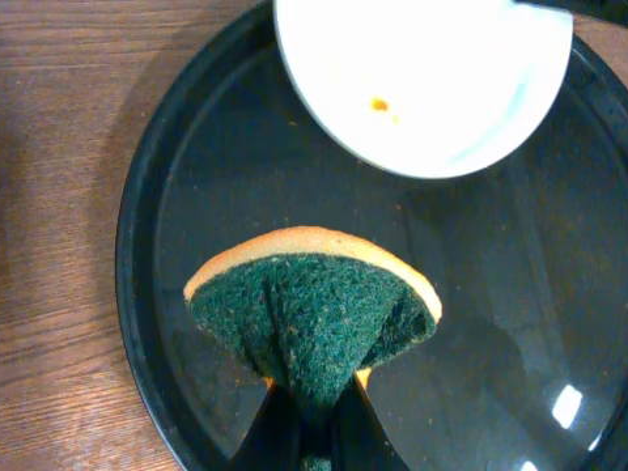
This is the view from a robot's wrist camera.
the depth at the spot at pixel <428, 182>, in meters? 0.273 m
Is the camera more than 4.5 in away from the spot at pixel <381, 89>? yes
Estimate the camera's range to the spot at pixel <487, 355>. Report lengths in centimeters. 26.7 cm
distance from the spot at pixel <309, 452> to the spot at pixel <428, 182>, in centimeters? 23.4 cm
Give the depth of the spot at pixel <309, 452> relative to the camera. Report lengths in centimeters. 6.2 cm
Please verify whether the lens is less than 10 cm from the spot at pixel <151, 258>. no
